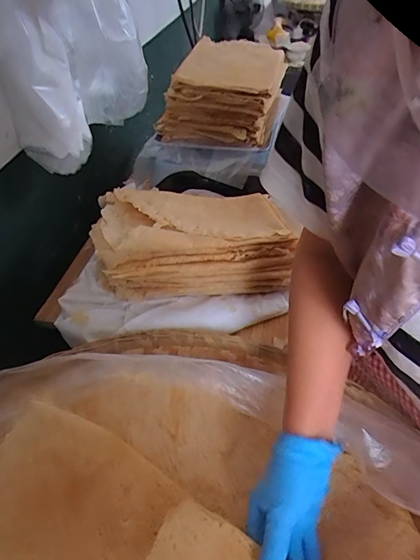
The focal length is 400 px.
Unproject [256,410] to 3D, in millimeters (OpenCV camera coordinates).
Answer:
(54, 151, 459)

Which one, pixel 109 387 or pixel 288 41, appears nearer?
pixel 109 387

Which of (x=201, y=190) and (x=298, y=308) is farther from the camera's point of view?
(x=201, y=190)

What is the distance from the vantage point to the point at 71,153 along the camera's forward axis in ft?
2.053

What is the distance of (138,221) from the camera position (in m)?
0.632

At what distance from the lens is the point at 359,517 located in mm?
418

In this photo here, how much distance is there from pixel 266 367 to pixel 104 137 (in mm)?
712

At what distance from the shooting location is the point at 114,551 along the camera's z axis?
40.4cm

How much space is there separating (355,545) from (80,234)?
2.441 feet

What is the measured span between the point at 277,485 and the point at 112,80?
0.586 m

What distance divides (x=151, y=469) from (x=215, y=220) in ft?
1.257

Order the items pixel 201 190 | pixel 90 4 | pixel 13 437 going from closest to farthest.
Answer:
pixel 13 437 → pixel 90 4 → pixel 201 190

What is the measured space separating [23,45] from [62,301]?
1.282ft

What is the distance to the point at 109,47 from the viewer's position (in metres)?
0.582

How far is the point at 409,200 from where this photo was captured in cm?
23.8

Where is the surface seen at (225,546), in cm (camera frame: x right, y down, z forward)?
(1.5, 25.2, 37.7)

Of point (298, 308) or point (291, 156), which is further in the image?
point (298, 308)

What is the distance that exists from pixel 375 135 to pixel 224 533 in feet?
1.211

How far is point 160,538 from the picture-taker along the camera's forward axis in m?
0.383

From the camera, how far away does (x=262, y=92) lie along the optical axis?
0.719 m

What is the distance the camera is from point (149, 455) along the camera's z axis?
48.4cm

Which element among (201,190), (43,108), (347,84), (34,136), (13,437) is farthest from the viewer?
(201,190)

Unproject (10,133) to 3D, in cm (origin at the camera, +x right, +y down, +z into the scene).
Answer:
(-31.3, -23.0, 62.3)
